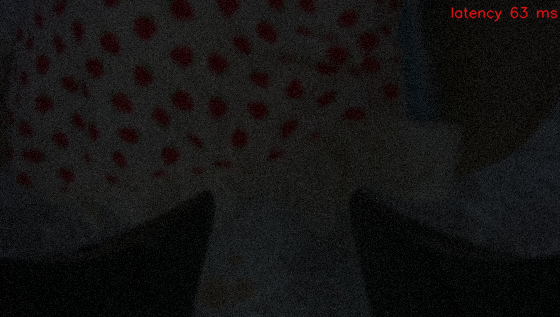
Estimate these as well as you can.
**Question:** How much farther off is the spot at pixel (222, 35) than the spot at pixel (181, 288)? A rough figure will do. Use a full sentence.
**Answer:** The difference in camera distance, the spot at pixel (222, 35) minus the spot at pixel (181, 288), is 0.12 m.

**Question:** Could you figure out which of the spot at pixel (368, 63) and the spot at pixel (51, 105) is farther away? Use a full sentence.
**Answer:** Between the spot at pixel (368, 63) and the spot at pixel (51, 105), the object deeper in the scene is the spot at pixel (51, 105).

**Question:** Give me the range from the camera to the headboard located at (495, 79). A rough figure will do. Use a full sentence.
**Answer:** Looking through the camera, the headboard located at (495, 79) is about 0.21 m away.

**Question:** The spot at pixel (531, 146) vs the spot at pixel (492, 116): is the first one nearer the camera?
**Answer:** no

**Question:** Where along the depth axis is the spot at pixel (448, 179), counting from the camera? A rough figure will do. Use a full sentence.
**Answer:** The range from the camera to the spot at pixel (448, 179) is 0.22 m.

